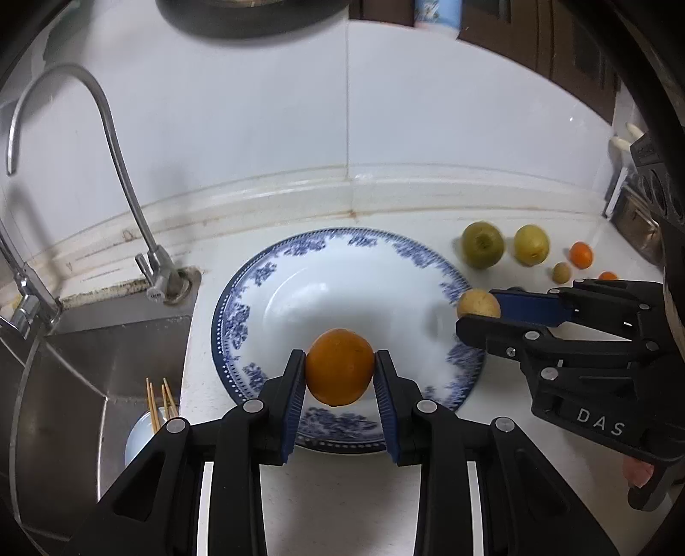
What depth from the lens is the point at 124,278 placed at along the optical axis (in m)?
0.254

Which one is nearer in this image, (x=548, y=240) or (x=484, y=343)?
(x=484, y=343)

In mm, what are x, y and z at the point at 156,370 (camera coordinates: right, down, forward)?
(-244, 107, 277)

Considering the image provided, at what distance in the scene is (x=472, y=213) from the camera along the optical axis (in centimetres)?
33.8

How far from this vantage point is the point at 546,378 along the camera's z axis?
0.068 metres

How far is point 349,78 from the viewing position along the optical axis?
211mm

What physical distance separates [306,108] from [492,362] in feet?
0.979

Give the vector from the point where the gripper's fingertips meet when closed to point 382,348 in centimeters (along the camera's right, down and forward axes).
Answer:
(3.1, 0.7, 5.4)

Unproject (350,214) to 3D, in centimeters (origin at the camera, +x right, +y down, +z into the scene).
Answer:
(1.4, -9.5, 32.2)

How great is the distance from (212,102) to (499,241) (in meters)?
0.329

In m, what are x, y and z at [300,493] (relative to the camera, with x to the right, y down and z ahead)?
(-0.022, 0.118, 0.117)

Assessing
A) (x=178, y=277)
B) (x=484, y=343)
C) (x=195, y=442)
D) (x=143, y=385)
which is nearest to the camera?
(x=195, y=442)

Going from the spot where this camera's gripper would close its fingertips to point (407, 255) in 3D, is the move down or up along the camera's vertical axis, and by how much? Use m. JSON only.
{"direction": "up", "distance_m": 0.069}

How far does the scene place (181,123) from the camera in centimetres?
20.3

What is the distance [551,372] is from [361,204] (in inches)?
11.31

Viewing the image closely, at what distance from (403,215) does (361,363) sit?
0.265 m

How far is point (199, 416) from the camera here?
14.8cm

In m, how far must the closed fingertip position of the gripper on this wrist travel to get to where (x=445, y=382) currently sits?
0.080

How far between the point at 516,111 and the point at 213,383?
482 millimetres

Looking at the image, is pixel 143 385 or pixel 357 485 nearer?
pixel 357 485

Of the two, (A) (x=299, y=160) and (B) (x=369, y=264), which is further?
(A) (x=299, y=160)

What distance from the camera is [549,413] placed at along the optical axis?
2.57 inches

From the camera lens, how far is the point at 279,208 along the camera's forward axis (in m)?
0.298

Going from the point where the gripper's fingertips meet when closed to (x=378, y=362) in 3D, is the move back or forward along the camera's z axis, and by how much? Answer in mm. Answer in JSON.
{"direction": "back", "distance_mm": 24}

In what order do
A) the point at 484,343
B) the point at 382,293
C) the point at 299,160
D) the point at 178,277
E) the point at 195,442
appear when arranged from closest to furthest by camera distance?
the point at 195,442 < the point at 484,343 < the point at 382,293 < the point at 178,277 < the point at 299,160

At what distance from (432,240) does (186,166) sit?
301mm

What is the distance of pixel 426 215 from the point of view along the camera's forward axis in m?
0.327
